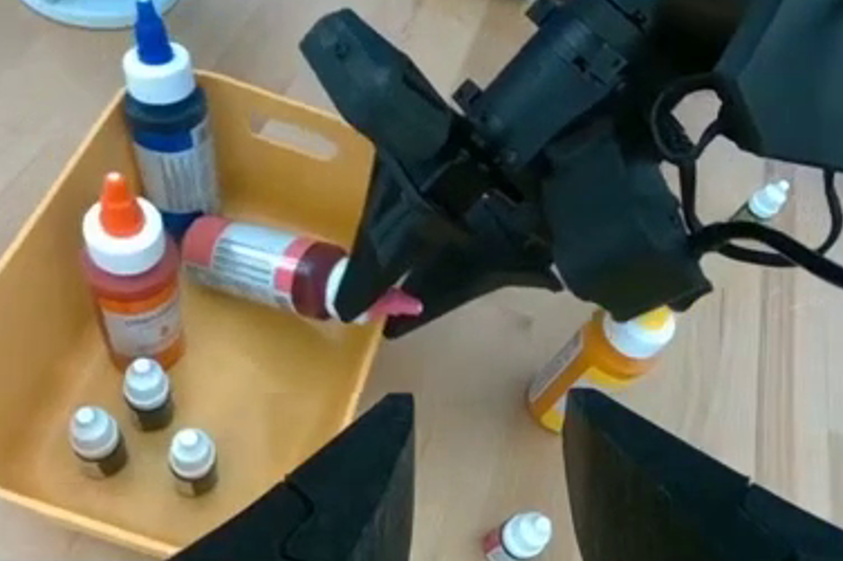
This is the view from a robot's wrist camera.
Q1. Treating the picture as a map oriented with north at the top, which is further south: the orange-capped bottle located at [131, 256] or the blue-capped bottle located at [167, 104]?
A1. The orange-capped bottle.

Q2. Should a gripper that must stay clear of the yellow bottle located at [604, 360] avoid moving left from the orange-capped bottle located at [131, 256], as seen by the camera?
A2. No.

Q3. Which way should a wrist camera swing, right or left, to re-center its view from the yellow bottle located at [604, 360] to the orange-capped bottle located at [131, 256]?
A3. Left.

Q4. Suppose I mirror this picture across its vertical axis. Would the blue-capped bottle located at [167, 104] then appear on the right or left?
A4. Right.

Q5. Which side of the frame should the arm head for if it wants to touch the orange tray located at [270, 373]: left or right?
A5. Left.

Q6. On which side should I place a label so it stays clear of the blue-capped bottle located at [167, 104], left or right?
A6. Right.

